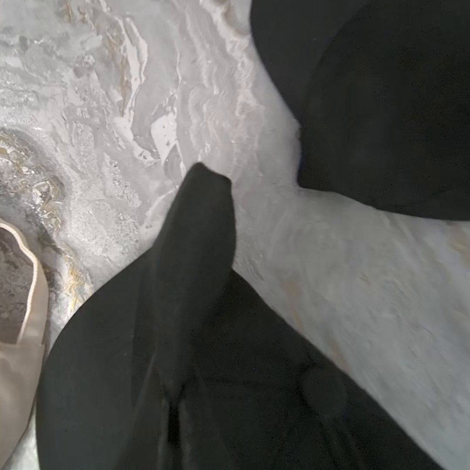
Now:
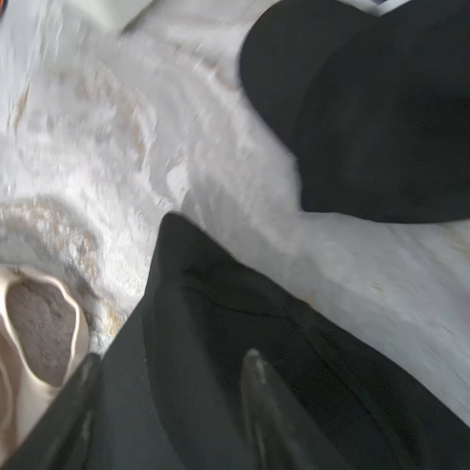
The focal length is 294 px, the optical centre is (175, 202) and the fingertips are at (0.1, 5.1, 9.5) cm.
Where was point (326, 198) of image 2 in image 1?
[327, 176]
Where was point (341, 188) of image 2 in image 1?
[347, 166]
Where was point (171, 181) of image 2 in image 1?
[156, 133]
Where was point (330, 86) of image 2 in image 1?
[359, 43]
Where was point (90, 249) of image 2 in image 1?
[56, 198]
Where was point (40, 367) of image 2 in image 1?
out of view
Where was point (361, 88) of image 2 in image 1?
[396, 50]
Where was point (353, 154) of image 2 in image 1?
[373, 128]
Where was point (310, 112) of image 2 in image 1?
[328, 71]
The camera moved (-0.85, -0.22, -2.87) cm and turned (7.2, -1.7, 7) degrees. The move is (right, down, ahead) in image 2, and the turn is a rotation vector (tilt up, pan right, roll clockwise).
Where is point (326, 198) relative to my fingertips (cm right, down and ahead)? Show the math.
In image 1: (327, 176)
Lens distortion: small
Without the rotation = (327, 176) rotated by (-7.2, 1.7, -7) degrees = (335, 194)
Parallax in x = 335 − 326 = 9 px, too small to triangulate
Estimated depth ≈ 21.3 cm
Right of the camera = (x − centre x) × depth / focal length = (326 − 175) × 21.3 / 294 = 10.9 cm
Down from the camera = (y − centre y) × depth / focal length = (198 − 202) × 21.3 / 294 = -0.3 cm
From the fingertips = (right, down, depth) − fingertips = (10.9, -0.3, 21.3) − (0.1, 5.1, 9.5) = (10.8, -5.4, 11.8) cm
Between the fingers? no
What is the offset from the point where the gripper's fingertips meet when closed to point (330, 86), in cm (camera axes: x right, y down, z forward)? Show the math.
In image 1: (359, 43)
Lens distortion: small
Without the rotation = (359, 43) rotated by (-7.2, 1.7, -7) degrees = (342, 65)
Parallax in y = 65 − 86 = -21 px
Pixels from centre = 65 − 202 = -137 px
Depth = (focal length × move down − pixels from centre × move ahead) / parallax = (294 × (-0.22) − (-137) × (-2.87)) / (-21) = (-64.68 − 393.19) / (-21) = -457.87 / (-21) = 21.8 cm
Right of the camera ≈ 11.6 cm
Down from the camera ≈ -8.0 cm
From the fingertips = (right, down, depth) − fingertips = (11.6, -8.0, 21.8) − (0.1, 5.1, 9.5) = (11.5, -13.1, 12.3) cm
Between the fingers? no
